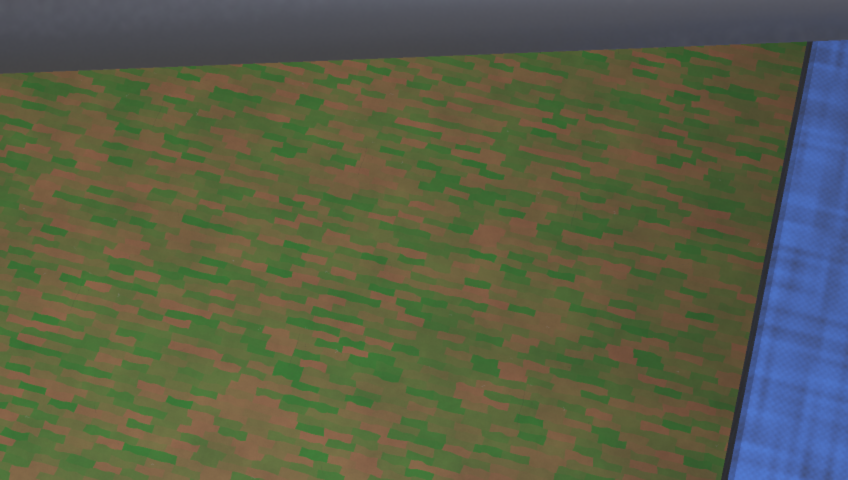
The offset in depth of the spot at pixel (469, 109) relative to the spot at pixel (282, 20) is 1.48 m.
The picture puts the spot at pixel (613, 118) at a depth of 1.75 m.
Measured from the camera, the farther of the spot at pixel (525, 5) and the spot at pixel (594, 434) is the spot at pixel (594, 434).
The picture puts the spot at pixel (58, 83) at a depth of 1.77 m.
